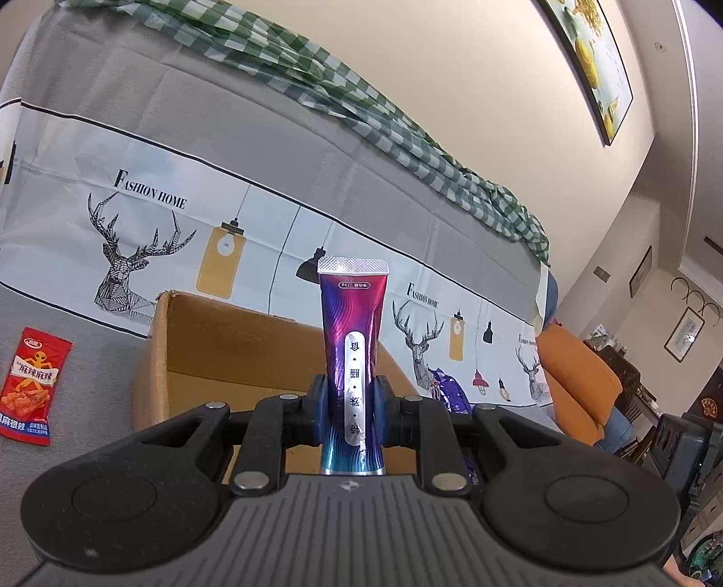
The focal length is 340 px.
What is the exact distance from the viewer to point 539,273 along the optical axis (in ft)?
3.860

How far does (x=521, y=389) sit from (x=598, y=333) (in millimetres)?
2568

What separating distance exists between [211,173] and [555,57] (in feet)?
4.027

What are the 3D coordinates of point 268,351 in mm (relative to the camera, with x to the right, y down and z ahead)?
(-90, 55, 353)

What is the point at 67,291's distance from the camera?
1.030 ft

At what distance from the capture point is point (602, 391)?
101.3cm

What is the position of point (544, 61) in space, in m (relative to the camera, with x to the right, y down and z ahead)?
(0.669, -0.830, 0.808)

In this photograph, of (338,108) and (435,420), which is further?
(338,108)

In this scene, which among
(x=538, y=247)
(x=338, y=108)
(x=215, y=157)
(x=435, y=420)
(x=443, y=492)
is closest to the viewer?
(x=443, y=492)

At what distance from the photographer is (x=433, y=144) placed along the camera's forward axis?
0.778 m

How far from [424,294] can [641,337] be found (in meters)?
3.788

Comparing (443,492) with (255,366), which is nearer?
(443,492)

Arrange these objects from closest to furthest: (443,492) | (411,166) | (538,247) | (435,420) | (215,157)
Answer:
(443,492) < (435,420) < (215,157) < (411,166) < (538,247)

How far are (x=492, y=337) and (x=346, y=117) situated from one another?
74.6cm

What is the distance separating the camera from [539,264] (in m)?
1.169

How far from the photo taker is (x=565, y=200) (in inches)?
48.73

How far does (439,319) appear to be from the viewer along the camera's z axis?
2.640ft

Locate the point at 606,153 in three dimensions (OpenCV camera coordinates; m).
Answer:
(1.290, -0.745, 1.227)

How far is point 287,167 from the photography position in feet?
1.734

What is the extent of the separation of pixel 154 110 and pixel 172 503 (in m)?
0.531

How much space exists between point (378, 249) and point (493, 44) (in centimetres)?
74.4

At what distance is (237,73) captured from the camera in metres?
0.421

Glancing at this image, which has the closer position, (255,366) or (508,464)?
(508,464)
